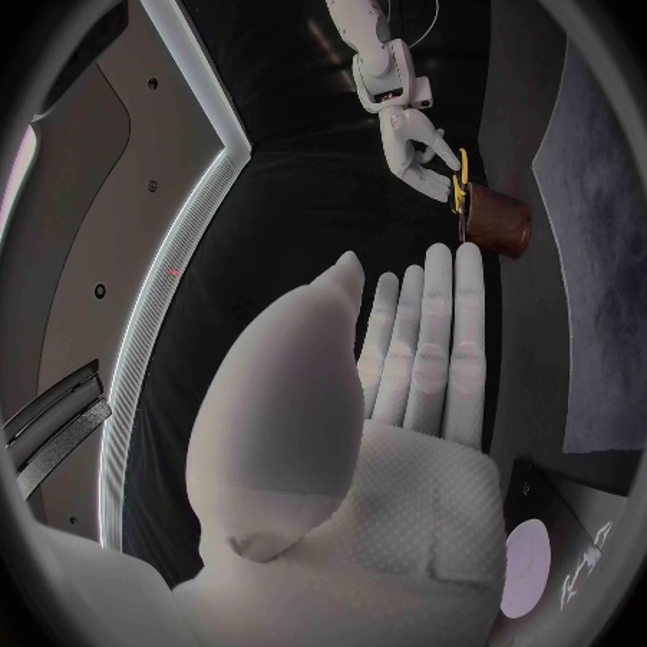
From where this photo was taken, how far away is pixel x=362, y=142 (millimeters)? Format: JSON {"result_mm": 994}
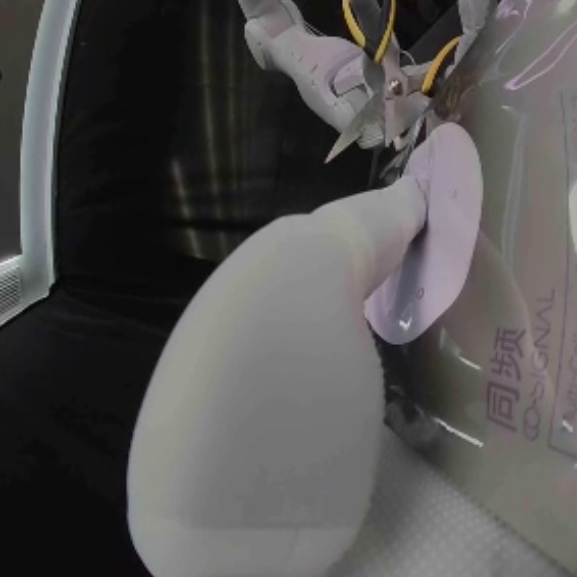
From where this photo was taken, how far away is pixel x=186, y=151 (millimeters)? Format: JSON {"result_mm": 1259}
